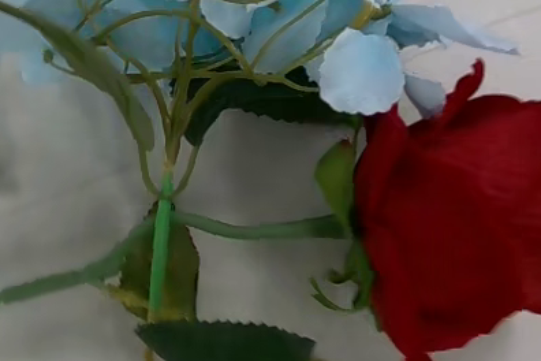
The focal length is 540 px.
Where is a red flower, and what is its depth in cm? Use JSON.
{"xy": [455, 226], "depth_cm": 13.3}
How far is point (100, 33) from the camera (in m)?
0.173
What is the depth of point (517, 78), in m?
0.216
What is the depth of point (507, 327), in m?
0.185
